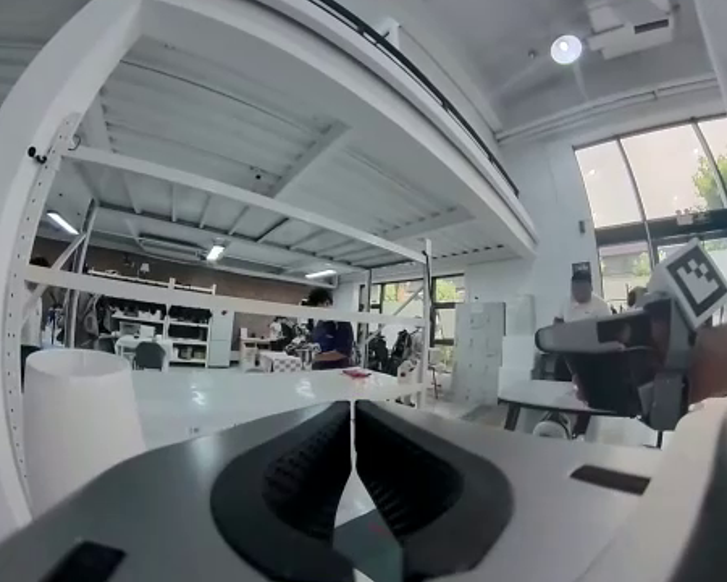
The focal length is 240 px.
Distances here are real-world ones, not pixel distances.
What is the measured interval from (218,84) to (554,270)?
16.650 feet

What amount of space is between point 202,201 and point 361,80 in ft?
3.825

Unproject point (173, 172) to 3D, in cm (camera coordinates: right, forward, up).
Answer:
(-66.9, 66.8, 42.2)

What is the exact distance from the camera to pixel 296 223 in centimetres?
112.7

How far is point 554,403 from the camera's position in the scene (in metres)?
1.058

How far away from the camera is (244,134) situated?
1.748m

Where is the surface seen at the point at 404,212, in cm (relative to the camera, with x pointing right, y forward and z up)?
(57.2, 323.6, 107.8)

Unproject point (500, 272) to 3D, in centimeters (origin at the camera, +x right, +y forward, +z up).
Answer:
(264.6, 439.5, 35.0)

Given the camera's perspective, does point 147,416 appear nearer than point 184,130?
Yes

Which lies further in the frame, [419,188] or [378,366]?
[378,366]

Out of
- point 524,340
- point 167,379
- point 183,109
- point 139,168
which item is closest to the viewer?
point 139,168

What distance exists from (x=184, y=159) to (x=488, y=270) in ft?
16.867

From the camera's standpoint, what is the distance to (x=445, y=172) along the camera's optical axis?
186.7 cm

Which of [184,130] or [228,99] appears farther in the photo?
[184,130]

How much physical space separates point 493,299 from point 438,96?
11.814 ft

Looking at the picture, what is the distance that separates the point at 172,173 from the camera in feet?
2.182

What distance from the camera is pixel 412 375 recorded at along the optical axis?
1.524 m

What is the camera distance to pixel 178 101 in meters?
1.254

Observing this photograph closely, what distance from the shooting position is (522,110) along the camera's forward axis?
3.731 meters

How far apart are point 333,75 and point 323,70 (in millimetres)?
64

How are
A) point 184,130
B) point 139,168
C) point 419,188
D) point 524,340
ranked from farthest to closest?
point 524,340
point 419,188
point 184,130
point 139,168

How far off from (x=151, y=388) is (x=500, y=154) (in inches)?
241.78

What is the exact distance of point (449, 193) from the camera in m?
2.192
